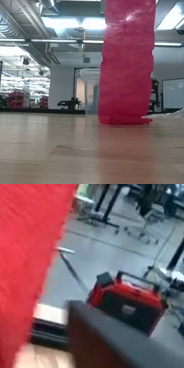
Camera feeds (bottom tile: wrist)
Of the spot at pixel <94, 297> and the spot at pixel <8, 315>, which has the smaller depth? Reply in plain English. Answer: Pretty sure it's the spot at pixel <8, 315>.
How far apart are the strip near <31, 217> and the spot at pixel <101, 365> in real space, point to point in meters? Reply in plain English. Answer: I'd say 0.04 m.
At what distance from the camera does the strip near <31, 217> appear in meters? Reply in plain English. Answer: It's roughly 0.09 m from the lens.
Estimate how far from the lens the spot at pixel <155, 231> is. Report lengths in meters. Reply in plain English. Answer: Approximately 5.11 m.
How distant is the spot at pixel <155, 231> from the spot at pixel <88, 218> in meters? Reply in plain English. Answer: Looks like 0.89 m.
